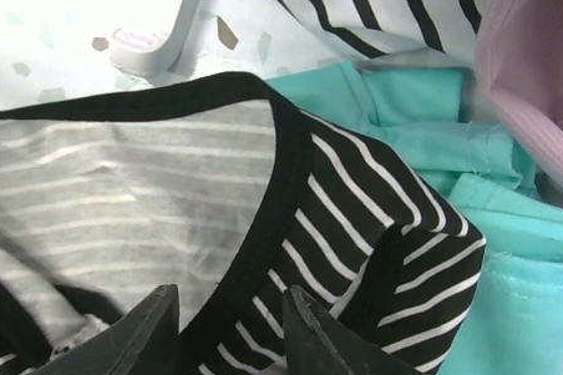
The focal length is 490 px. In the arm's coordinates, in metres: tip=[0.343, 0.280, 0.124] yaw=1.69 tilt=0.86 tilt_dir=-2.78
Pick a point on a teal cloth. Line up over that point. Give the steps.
Teal cloth: pixel (553, 259)
Going straight down, the gripper lands at: (229, 297)
Offset right in the picture ≈ 0.107 m
Offset up in the picture ≈ 0.008 m
Picture right, in the arm's axes = (cos(yaw), sin(yaw)) = (cos(1.69), sin(1.69)) = (-0.119, 0.993)
Picture up, in the arm's axes = (-sin(yaw), cos(yaw)) = (-0.993, -0.119)
Move = offset right · picture right + offset up · picture up = 0.107 · (-0.119, 0.993) + 0.008 · (-0.993, -0.119) = (-0.021, 0.105) m
Goal = tip + move = (0.343, 0.280) + (-0.021, 0.105) = (0.322, 0.385) m
Length of the move = √((-0.021)² + 0.105²) = 0.107 m
Lined up to begin with (within 0.02 m)? 0.107 ≥ 0.02, so no
